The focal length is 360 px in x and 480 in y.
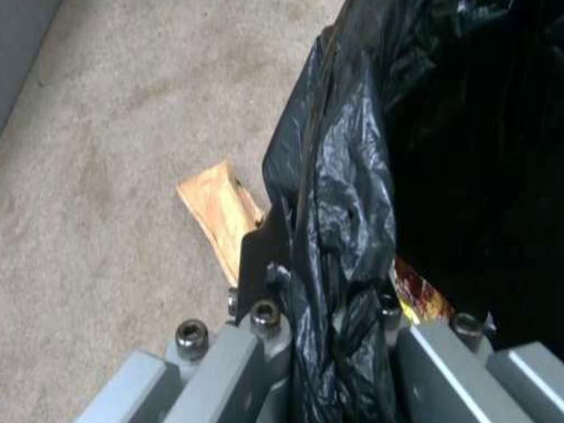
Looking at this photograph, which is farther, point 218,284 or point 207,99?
point 207,99

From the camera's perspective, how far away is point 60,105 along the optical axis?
0.572 meters

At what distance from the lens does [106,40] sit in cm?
63.8

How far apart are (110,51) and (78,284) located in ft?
1.142

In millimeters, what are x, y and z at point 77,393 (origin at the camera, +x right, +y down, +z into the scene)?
(-232, 155, 377)

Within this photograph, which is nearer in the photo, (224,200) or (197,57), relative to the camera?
(224,200)

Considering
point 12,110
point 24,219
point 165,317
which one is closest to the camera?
point 165,317

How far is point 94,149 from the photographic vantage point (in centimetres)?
52.8

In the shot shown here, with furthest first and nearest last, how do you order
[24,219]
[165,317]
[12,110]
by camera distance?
[12,110], [24,219], [165,317]

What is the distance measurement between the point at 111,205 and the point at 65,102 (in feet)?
0.675

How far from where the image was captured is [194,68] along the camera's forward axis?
592 mm

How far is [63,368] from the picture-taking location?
389 mm

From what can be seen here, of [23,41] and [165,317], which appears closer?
[165,317]

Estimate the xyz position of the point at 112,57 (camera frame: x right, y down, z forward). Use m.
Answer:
(-0.303, -0.207, 0.618)

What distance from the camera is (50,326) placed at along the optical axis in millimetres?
411

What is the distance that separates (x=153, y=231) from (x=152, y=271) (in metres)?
0.045

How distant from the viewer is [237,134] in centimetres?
52.4

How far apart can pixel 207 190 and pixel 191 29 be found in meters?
0.315

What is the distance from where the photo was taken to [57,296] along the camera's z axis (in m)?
0.427

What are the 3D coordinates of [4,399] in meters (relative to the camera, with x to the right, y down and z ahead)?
(-0.321, 0.163, 0.376)

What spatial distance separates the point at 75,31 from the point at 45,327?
450 millimetres

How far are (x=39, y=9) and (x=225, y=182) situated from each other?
0.495 metres

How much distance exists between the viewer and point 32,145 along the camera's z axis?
53.7cm
